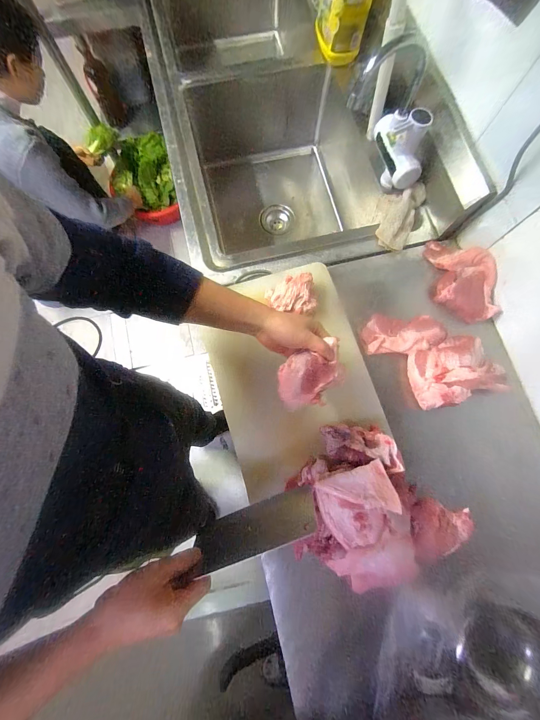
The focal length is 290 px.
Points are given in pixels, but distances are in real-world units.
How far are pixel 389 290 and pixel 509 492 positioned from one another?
454 millimetres

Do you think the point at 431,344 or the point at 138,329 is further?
the point at 138,329

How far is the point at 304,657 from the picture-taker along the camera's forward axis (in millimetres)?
465

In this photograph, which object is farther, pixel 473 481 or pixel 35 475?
pixel 473 481

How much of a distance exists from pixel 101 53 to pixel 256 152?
3.343 ft

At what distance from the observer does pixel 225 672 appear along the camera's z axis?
2.034 ft

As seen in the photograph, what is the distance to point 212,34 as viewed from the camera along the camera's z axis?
1071 millimetres

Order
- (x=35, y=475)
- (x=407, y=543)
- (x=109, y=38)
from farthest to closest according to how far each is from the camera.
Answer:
(x=109, y=38) > (x=407, y=543) > (x=35, y=475)

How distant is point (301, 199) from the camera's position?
37.72 inches

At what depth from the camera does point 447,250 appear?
24.31 inches

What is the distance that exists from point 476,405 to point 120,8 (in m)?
1.655

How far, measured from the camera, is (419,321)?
0.581m

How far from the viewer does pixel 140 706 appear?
591 mm

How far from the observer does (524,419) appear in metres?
0.554

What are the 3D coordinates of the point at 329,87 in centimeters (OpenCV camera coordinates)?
(17.2, -77.9, 82.9)

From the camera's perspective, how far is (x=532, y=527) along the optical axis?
0.517 m

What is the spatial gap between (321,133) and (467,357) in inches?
34.14

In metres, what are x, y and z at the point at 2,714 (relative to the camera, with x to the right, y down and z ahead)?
(-0.228, 0.303, 0.247)

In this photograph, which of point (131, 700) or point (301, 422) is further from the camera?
point (131, 700)

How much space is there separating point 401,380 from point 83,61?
1839 millimetres

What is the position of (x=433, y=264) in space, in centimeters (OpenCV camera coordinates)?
(35.5, -20.6, 62.7)

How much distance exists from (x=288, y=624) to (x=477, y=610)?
317mm

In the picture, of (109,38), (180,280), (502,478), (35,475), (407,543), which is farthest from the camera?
(109,38)
